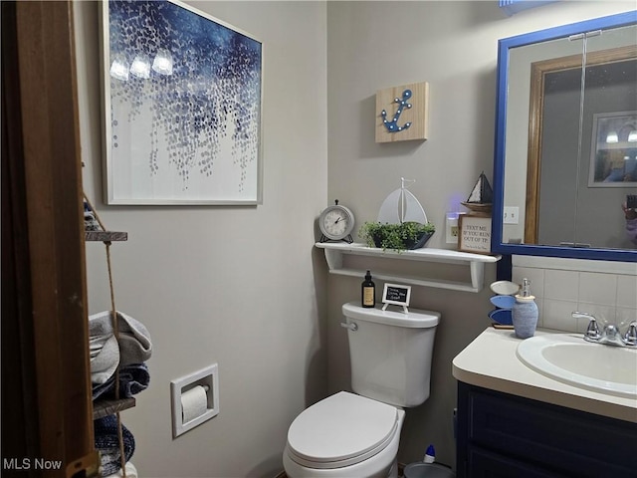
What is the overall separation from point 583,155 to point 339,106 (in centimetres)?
109

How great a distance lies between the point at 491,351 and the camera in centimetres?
132

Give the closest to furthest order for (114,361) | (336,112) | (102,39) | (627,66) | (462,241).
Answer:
(114,361)
(102,39)
(627,66)
(462,241)
(336,112)

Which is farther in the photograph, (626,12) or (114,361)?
(626,12)

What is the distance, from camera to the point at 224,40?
1.47 m

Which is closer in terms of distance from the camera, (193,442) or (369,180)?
(193,442)

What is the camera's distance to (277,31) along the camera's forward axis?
5.67ft

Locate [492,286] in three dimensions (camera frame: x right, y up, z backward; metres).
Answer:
(0.68, -0.18, -1.57)

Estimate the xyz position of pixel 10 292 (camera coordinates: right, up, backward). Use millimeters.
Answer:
(-311, -54, -408)

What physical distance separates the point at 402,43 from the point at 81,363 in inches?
71.3

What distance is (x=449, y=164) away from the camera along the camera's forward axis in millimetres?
1724

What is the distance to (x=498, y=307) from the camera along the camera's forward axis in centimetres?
155

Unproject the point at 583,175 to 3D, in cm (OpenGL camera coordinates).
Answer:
(93, 22, -141)

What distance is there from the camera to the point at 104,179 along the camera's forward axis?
1.16m

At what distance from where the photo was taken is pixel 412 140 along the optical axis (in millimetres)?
1805

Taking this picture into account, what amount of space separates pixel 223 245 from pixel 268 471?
3.49 ft

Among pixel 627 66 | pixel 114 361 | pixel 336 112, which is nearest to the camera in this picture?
pixel 114 361

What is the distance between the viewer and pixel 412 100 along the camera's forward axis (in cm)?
177

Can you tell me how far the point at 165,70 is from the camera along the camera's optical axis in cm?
128

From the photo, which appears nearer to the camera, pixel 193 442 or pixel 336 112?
pixel 193 442

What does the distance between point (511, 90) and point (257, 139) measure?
3.26 ft

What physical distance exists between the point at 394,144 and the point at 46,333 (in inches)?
65.4

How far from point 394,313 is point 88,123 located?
1324 mm
